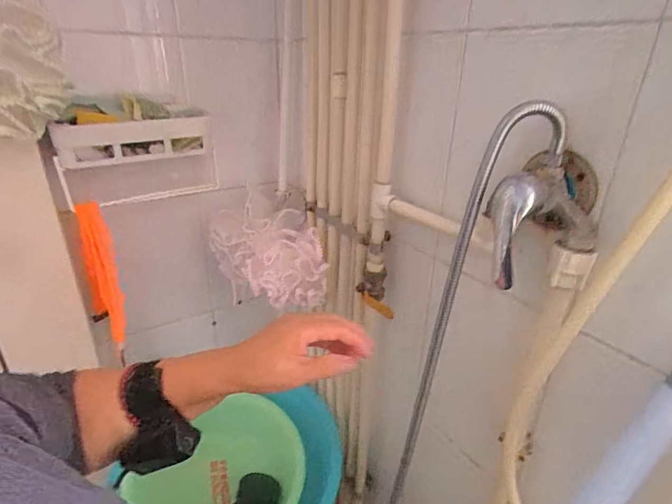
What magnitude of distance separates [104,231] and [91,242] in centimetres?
3.6

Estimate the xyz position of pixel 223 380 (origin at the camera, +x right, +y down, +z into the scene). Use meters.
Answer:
(-0.105, 0.120, 0.382)

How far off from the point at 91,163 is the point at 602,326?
750mm

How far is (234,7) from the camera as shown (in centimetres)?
99.7

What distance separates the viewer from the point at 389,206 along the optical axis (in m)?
0.608

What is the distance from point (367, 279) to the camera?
692mm

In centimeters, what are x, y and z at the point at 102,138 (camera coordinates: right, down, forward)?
(-37.5, -18.2, 65.6)

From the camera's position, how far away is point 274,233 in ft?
2.590

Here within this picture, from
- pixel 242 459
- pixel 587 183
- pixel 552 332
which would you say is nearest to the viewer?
pixel 587 183

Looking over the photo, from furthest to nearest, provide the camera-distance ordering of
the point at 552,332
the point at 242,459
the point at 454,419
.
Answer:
the point at 242,459 > the point at 454,419 > the point at 552,332

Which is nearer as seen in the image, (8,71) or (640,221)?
(640,221)

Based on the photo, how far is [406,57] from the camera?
0.700 meters

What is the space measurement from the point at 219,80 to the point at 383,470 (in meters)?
1.067

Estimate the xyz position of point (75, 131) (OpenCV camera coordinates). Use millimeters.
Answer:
(-405, -188, 636)

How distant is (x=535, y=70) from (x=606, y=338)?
0.974 feet

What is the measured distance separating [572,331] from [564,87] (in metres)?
0.258

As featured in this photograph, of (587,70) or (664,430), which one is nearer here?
(664,430)

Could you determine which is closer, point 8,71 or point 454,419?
point 8,71

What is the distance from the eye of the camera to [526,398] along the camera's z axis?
496mm

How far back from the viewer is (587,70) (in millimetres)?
409

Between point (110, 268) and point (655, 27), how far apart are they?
819 millimetres

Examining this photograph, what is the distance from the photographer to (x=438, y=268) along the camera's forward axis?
2.115ft

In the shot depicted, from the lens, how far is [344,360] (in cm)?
40.5
